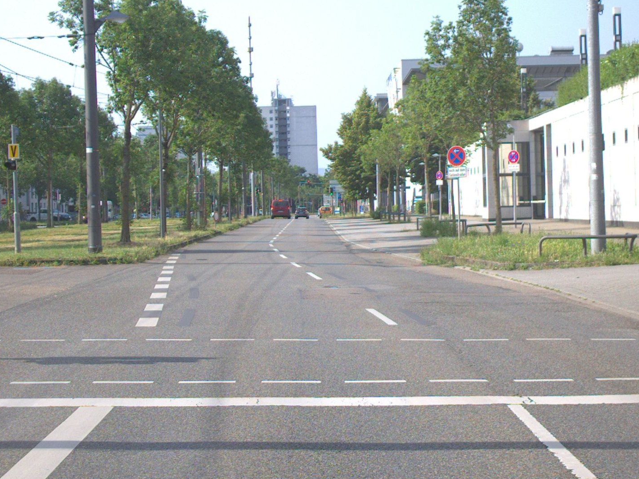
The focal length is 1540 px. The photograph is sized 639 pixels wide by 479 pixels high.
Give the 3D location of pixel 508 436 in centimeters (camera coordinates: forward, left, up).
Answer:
(1009, -124, -128)

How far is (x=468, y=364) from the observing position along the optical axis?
14785mm

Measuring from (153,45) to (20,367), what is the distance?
3306 centimetres

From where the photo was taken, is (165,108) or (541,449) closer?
(541,449)

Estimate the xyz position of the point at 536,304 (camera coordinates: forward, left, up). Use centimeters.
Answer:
(2406, -338, -100)

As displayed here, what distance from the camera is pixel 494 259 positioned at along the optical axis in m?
36.5

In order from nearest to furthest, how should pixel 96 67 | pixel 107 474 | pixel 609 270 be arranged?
1. pixel 107 474
2. pixel 609 270
3. pixel 96 67

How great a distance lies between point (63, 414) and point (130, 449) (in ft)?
5.59

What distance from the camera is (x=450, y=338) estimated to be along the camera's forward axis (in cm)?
1786

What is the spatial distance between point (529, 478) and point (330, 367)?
19.9ft

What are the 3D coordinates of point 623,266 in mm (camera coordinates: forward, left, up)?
(32552, -6417, -554)

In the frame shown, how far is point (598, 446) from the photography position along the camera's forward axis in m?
9.79

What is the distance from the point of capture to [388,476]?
343 inches

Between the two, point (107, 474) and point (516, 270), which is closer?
point (107, 474)

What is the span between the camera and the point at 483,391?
12.5 metres

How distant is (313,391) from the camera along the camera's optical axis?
497 inches

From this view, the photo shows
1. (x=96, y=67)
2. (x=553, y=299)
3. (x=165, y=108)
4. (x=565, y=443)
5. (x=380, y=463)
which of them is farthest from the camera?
(x=165, y=108)

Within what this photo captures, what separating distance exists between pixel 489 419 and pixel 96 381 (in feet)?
12.9

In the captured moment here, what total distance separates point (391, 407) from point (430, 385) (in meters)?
1.43

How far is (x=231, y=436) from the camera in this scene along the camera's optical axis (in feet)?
33.2

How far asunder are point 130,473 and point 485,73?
130 feet

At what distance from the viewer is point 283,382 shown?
13.1 m
